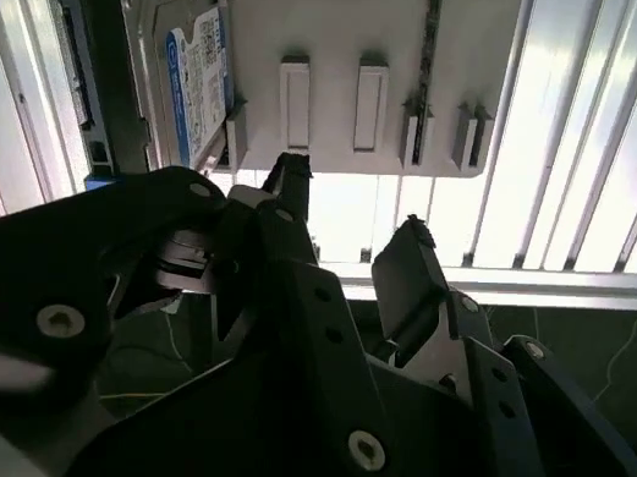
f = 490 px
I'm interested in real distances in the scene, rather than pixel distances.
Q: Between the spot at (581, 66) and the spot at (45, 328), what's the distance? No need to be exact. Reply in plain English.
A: It comes to 13 in.
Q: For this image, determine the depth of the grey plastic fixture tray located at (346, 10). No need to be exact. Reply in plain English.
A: Its depth is about 11 in.
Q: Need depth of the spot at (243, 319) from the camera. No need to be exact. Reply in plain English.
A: Maybe 4 in.
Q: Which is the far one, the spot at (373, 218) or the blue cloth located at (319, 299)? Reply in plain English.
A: This photo doesn't show any blue cloth.
